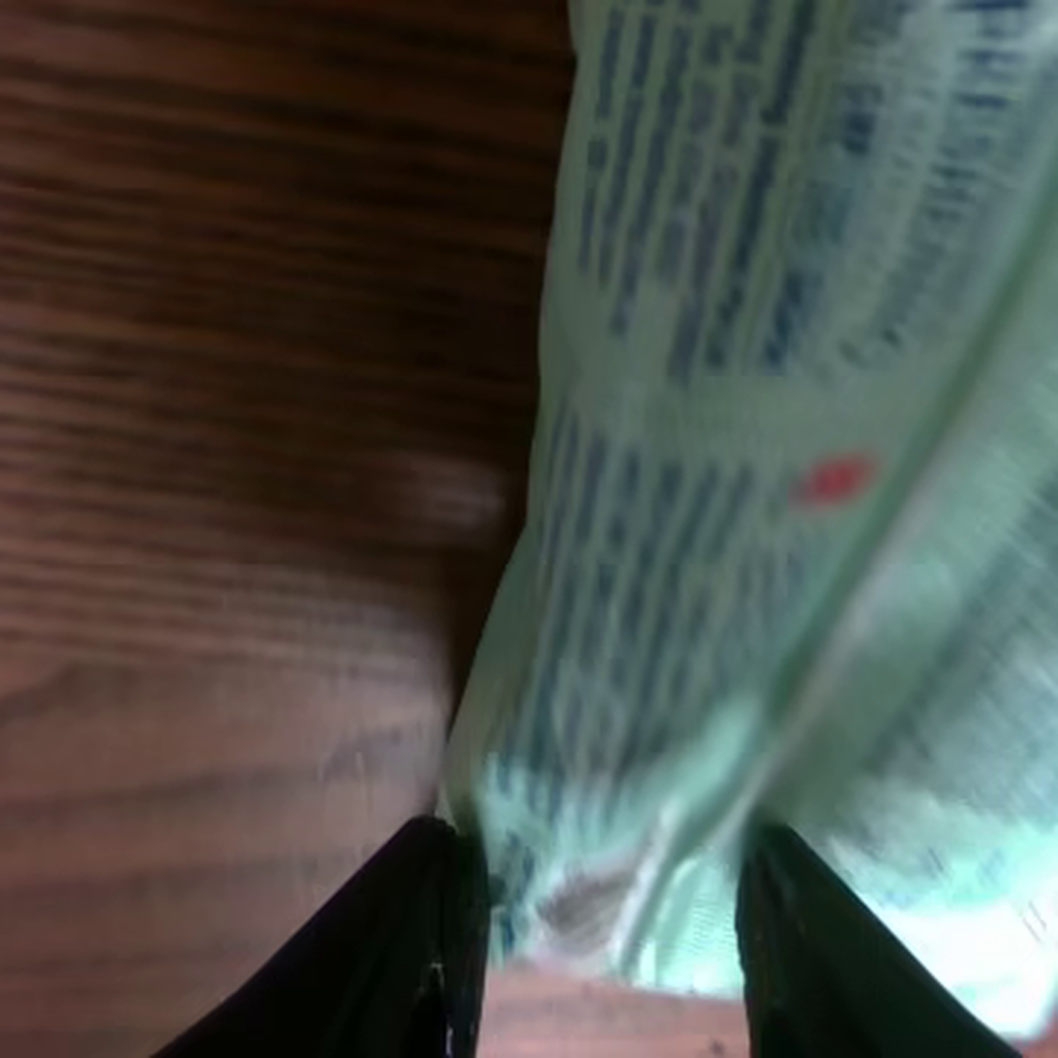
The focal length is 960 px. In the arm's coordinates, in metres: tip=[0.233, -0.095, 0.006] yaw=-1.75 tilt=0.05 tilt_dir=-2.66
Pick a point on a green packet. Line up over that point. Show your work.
Green packet: pixel (1041, 439)
Going straight down, the gripper lands at: (591, 813)
Gap right in the image ≈ 0.041 m
Gap up in the image ≈ 0.042 m
Image right, in the arm's axes = (cos(yaw), sin(yaw)) = (cos(-1.75), sin(-1.75)) = (-0.178, -0.984)
Image up, in the arm's axes = (-sin(yaw), cos(yaw)) = (0.984, -0.178)
Move = gap right * image right + gap up * image up = 0.041 * (-0.178, -0.984) + 0.042 * (0.984, -0.178) = (0.034, -0.048) m
Target = tip + move = (0.233, -0.095) + (0.034, -0.048) = (0.267, -0.143) m
Distance to move = sqrt(0.034^2 + (-0.048)^2) = 0.059 m
Already lined up (within 0.02 m)? 0.059 >= 0.02, so no
